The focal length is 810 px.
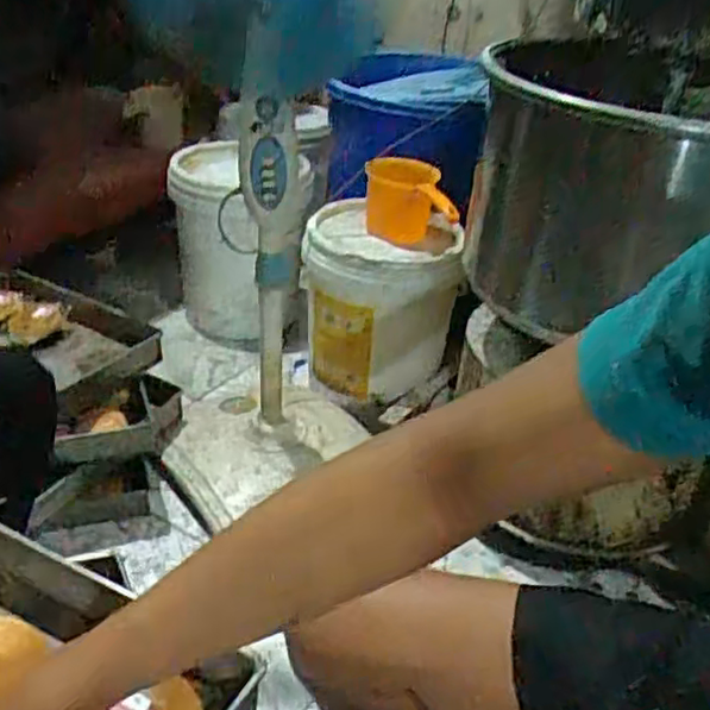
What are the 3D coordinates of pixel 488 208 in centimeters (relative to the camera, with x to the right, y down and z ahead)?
(19.8, -21.8, 121.9)

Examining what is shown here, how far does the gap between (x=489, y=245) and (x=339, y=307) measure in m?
0.439

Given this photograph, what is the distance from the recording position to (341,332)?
5.399 ft

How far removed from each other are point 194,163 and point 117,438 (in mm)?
867

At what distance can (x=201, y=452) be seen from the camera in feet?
4.874

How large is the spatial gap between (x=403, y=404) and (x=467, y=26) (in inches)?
46.32

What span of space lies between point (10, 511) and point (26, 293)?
0.475m

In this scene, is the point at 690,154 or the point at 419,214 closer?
the point at 690,154

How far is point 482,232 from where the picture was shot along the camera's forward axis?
49.41 inches

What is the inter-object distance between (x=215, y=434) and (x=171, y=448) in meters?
0.088

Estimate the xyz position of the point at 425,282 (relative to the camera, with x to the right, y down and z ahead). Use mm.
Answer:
(138, -143, 1608)

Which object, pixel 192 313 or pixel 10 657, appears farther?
pixel 192 313

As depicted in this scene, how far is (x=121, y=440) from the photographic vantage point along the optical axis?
134.4cm

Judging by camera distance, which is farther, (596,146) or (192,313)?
(192,313)

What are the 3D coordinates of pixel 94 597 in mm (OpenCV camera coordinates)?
(-210, 196, 641)

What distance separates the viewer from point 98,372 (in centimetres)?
141.2

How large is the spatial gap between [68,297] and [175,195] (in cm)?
47.3

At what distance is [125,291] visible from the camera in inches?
85.60

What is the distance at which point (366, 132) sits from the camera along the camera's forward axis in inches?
68.38

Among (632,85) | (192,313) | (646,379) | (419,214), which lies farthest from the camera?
(192,313)

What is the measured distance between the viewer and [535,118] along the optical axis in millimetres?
1073

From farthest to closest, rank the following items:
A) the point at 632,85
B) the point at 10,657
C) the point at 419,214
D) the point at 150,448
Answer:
the point at 419,214
the point at 150,448
the point at 632,85
the point at 10,657

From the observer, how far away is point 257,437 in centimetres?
152.6
